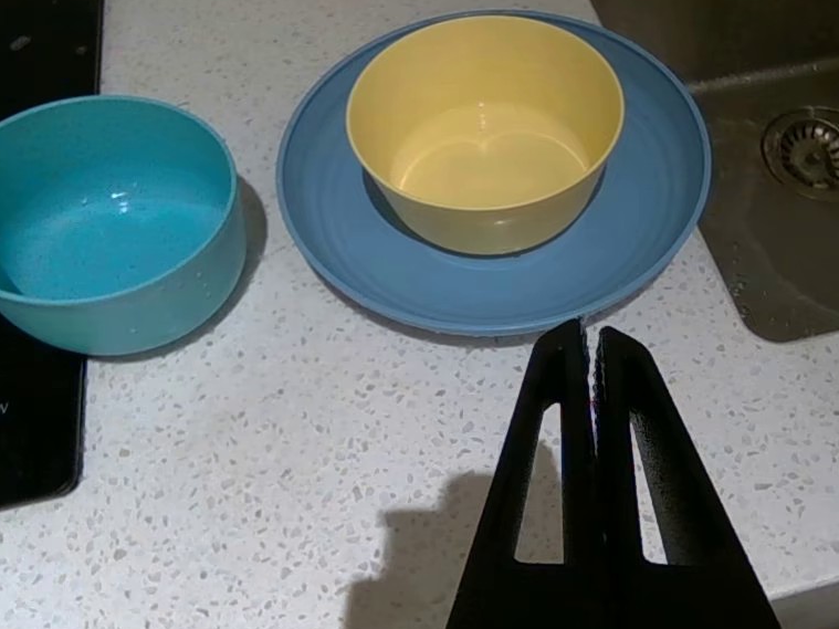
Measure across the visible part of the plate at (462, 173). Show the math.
Real size ≈ 20.2 cm
Endpoints: (276, 173), (709, 173)
Apparent size = 709 − 276 = 433 px
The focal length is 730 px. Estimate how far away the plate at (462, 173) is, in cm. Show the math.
Distance = focal length × real size ÷ apparent size = 730 × 20.2 ÷ 433 = 34.1 cm
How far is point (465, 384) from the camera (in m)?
0.323
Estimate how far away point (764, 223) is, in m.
0.614
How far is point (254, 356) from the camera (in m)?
0.330
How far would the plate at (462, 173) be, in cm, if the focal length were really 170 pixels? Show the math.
Distance = focal length × real size ÷ apparent size = 170 × 20.2 ÷ 433 = 7.9 cm
